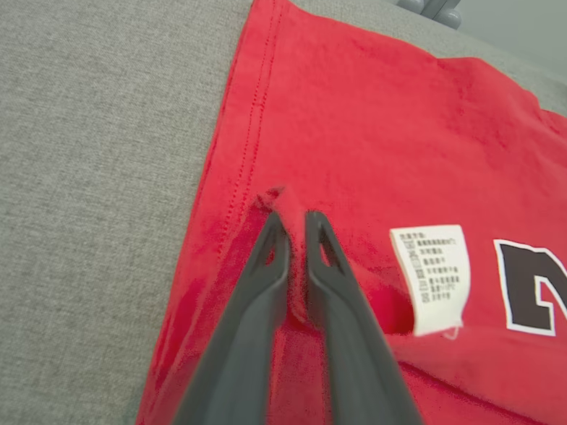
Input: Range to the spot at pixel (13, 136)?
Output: about 13.5 centimeters
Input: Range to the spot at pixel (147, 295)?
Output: about 12.5 centimeters
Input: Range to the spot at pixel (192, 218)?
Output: about 13.8 centimeters
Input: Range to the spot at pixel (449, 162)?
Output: about 19.1 centimeters
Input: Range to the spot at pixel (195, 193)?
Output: about 14.4 centimeters
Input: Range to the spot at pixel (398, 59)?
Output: about 21.0 centimeters
